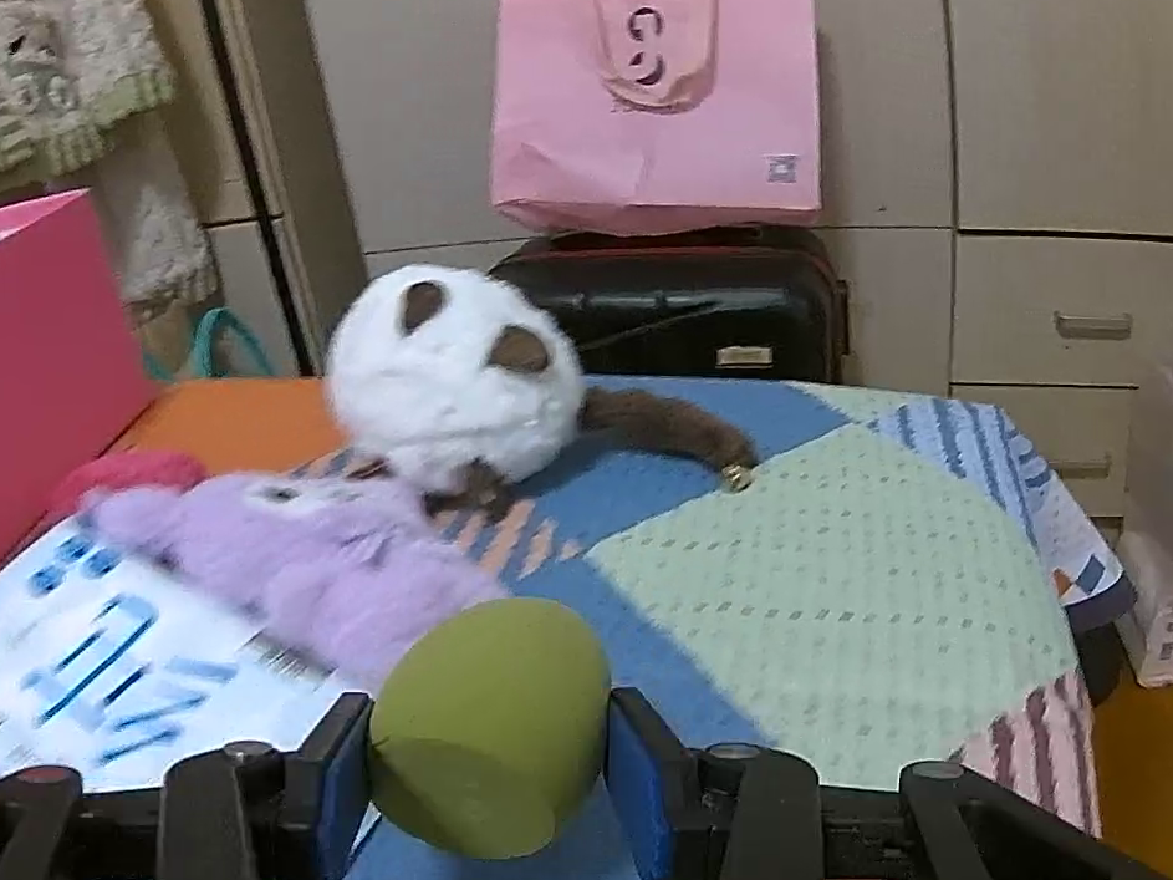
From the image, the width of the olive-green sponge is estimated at 3.5cm.
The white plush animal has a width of 8.3cm.
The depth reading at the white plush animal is 28.1cm.
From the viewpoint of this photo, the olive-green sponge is 12.9cm away.
